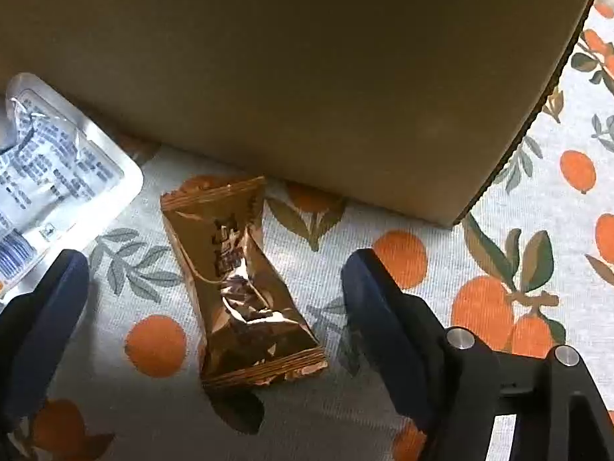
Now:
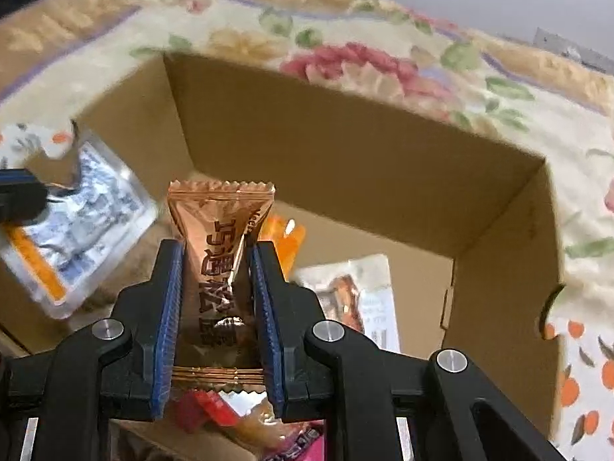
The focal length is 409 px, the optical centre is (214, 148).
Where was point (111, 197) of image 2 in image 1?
moved
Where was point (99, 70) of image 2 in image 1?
out of view
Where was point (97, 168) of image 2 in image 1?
moved
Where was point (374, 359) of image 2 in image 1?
on the gripper
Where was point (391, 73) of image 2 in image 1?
out of view
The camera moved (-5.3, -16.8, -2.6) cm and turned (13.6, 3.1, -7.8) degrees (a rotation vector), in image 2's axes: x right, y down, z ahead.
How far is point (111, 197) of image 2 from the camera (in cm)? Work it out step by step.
In image 1: it moved, so can't triangulate
Estimated depth: about 20.0 cm
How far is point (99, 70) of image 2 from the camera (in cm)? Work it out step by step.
In image 1: out of view, so can't triangulate
Estimated depth: about 58.8 cm
